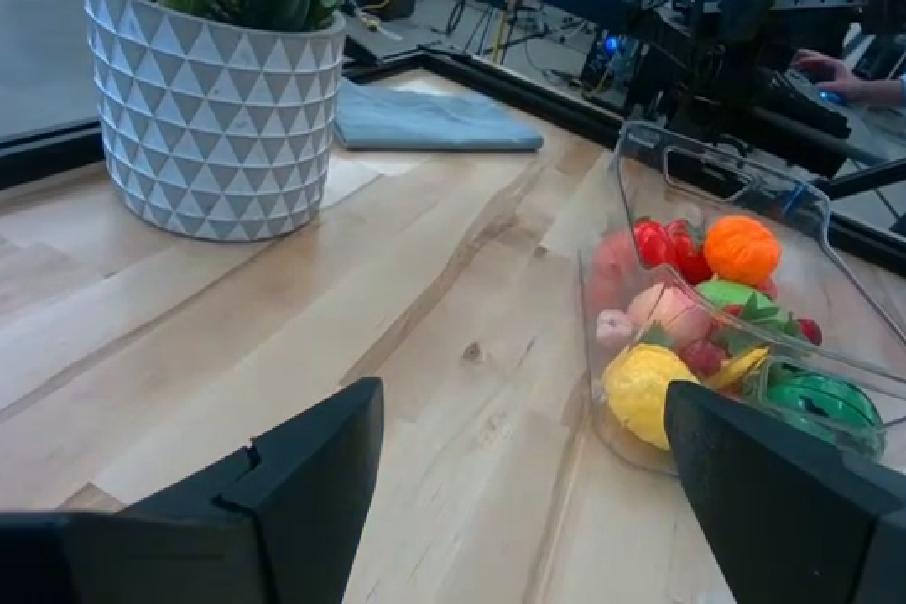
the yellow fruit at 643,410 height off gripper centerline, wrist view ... Down: 8.0 cm.
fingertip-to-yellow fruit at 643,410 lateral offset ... Right: 6.9 cm.
